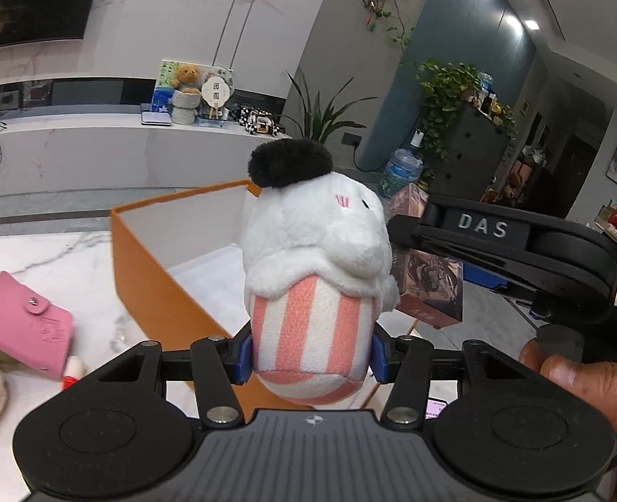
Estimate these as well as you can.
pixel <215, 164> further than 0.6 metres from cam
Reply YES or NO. YES
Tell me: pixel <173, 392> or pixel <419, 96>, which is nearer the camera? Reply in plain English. Of pixel <173, 392> and pixel <419, 96>, the one in front from the camera's view is pixel <173, 392>.
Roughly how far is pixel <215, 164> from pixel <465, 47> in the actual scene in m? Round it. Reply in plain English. Pixel <465, 47> lies at a distance from pixel <215, 164> of about 2.3 metres.
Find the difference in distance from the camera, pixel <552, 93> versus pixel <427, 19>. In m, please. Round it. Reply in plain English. Taking pixel <427, 19> as the reference, pixel <552, 93> is farther away by 1.5 metres.
